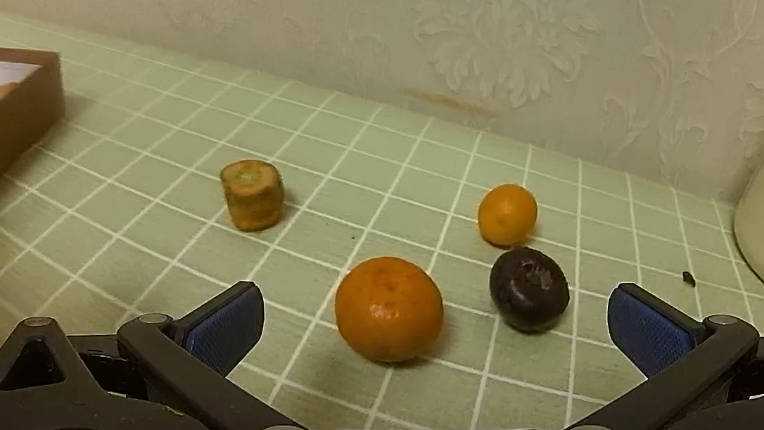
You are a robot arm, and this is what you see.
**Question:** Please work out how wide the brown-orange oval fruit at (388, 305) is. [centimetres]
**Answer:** 4.2 centimetres

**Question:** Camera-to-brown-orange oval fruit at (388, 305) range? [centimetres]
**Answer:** 19.3 centimetres

